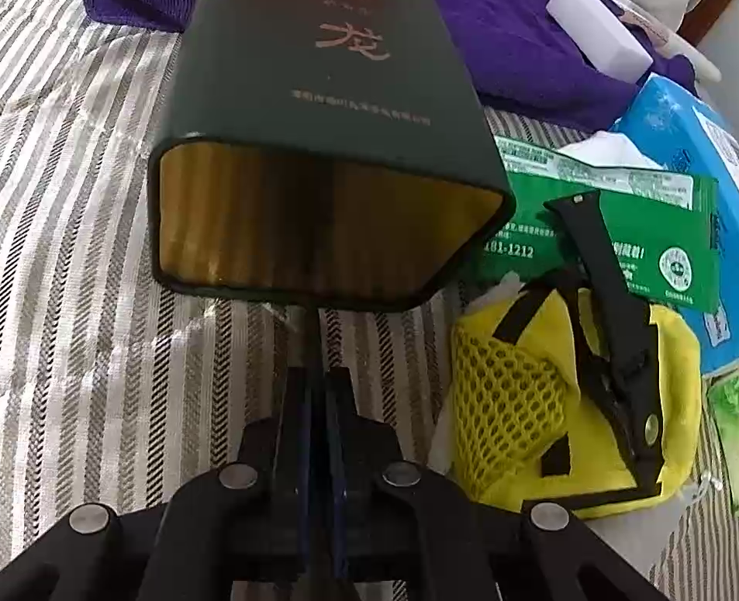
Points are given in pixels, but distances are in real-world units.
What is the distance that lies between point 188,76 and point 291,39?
0.088 ft

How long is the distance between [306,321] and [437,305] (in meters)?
0.046

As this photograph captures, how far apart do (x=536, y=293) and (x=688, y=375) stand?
7.1 centimetres

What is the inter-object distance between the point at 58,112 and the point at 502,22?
27.3 centimetres

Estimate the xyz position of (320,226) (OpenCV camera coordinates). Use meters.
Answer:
(-0.011, -0.016, 0.105)

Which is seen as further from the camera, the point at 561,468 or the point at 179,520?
the point at 561,468

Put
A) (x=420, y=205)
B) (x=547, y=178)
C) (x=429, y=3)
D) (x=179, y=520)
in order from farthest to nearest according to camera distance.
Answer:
(x=547, y=178) > (x=429, y=3) > (x=420, y=205) > (x=179, y=520)

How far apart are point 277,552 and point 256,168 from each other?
66mm

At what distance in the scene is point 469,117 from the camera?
10.4 centimetres

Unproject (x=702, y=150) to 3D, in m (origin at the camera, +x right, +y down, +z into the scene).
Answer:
(0.172, -0.070, 0.190)

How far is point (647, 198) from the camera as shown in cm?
15.3

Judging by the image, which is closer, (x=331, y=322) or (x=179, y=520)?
(x=179, y=520)

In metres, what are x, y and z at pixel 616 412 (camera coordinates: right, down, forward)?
(0.077, 0.035, 0.131)

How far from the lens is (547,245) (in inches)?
6.21

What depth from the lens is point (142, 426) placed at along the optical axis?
0.353ft

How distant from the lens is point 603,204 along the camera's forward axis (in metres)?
0.153

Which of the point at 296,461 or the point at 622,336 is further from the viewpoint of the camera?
the point at 622,336

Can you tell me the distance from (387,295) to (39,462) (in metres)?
0.107

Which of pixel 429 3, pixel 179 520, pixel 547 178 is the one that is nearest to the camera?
pixel 179 520

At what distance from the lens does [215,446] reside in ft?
0.370

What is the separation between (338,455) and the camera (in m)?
0.080

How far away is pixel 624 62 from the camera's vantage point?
0.275m

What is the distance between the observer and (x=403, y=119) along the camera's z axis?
94 mm
